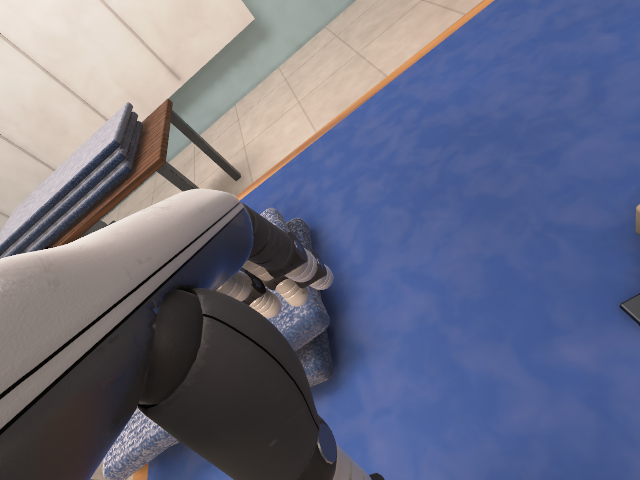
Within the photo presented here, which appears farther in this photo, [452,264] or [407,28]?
[407,28]

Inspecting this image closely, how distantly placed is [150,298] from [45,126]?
4.35 m

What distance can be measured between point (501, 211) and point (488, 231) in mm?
35

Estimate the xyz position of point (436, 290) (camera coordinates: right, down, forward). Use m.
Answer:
(0.160, 0.069, 0.503)

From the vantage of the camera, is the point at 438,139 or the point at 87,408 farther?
the point at 438,139

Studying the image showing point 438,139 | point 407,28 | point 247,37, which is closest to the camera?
point 438,139

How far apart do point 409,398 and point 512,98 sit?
510 mm

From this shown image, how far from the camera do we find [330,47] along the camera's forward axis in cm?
328.0

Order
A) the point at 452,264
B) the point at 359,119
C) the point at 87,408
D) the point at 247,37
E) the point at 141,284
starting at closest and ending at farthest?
the point at 87,408 < the point at 141,284 < the point at 452,264 < the point at 359,119 < the point at 247,37

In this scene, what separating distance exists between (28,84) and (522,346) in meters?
4.21

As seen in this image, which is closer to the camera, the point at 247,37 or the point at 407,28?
the point at 407,28

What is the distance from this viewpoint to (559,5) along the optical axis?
0.67 meters

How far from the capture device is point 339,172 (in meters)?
0.78

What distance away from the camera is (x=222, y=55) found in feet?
11.69

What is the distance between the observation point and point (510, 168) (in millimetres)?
542

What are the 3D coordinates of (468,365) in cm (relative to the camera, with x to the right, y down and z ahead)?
(17.4, 14.7, 42.8)

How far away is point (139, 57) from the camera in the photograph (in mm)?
3286

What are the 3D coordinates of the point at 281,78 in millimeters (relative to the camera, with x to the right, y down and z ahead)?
(-373, -1566, 3547)

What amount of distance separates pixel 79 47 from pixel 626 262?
399.8 centimetres

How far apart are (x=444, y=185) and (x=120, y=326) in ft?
1.90

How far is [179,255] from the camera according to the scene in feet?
0.36

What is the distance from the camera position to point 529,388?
1.255 feet

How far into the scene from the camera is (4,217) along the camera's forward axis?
3903 mm
